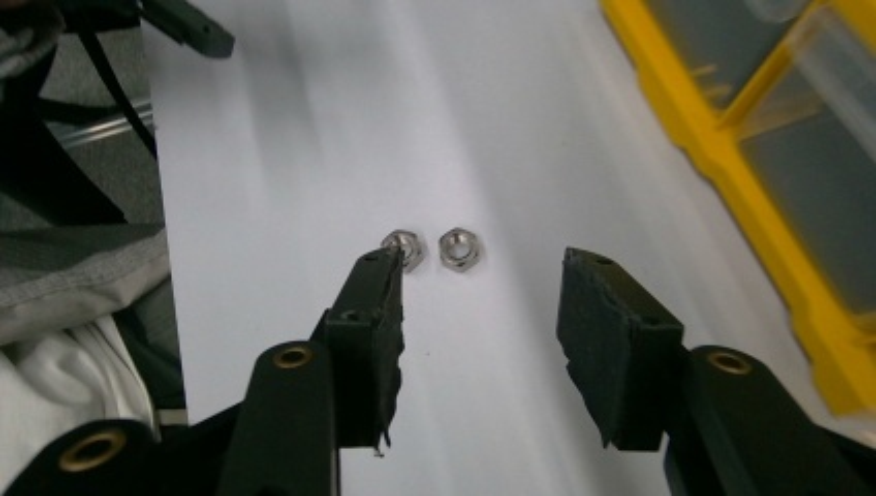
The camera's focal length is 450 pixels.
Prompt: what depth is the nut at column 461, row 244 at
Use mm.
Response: Its depth is about 258 mm.

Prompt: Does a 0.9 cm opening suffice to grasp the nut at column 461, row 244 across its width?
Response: No.

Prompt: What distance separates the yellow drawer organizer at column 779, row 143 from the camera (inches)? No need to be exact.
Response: It's roughly 8 in from the lens.

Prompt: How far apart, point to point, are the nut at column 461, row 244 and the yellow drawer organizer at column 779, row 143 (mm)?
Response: It's about 165 mm.

